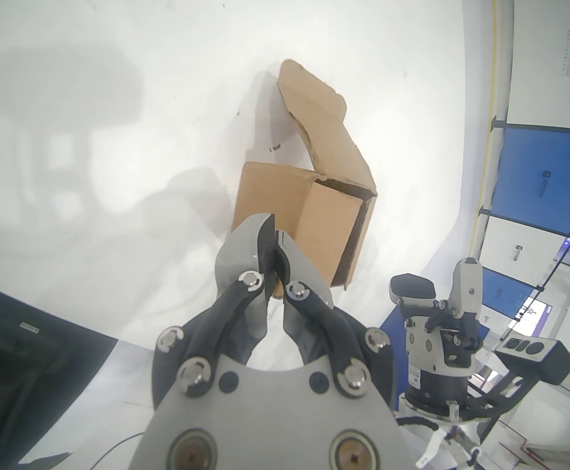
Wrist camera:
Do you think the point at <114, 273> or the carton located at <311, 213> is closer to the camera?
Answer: the carton located at <311, 213>
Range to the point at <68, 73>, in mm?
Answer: 103 mm
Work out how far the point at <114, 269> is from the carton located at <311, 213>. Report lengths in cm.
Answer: 14.7 cm
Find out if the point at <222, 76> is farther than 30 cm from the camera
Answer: no
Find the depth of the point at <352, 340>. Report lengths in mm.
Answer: 71 mm
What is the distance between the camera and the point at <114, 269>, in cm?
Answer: 15.2 cm
